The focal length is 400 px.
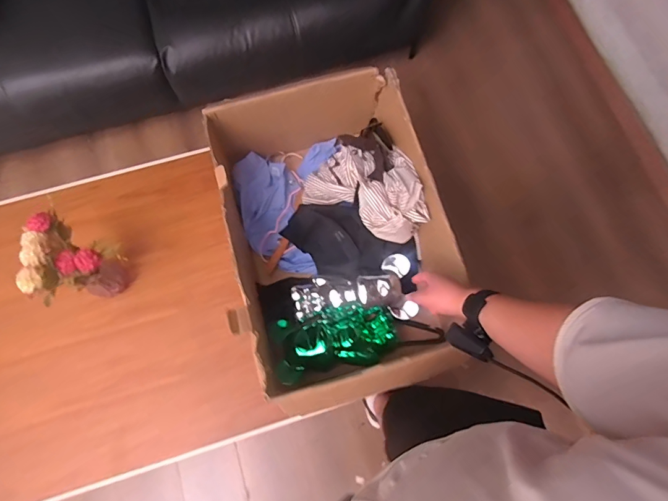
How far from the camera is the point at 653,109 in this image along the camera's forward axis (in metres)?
1.397

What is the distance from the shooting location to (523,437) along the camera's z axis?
382 mm

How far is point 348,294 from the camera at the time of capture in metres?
0.914

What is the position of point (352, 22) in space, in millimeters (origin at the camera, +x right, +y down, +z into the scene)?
(74, -897, 1579)

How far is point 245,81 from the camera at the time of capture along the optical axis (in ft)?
5.396

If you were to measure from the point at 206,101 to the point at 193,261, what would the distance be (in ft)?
3.289

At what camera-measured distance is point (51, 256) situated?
793 mm

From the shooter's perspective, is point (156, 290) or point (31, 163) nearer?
point (156, 290)

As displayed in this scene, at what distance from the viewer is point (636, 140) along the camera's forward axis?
64.26 inches

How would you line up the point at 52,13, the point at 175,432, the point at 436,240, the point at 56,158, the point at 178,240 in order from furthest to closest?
the point at 56,158 → the point at 52,13 → the point at 178,240 → the point at 175,432 → the point at 436,240

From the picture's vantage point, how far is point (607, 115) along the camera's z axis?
167.8 cm

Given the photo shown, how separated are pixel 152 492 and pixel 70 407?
54.1 centimetres

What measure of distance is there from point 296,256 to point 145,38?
1015 mm

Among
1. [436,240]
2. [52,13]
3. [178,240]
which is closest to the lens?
[436,240]

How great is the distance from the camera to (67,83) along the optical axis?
126.8cm

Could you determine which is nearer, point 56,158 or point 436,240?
point 436,240

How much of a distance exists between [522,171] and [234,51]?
1.236m

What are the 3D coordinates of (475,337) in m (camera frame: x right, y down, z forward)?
(0.207, 0.127, 0.587)

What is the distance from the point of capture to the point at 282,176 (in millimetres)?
1022

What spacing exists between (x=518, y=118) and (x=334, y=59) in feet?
2.797

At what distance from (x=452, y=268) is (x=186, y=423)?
0.705m

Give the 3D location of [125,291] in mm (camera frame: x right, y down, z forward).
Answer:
(-515, 100, 993)

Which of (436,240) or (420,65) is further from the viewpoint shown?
(420,65)
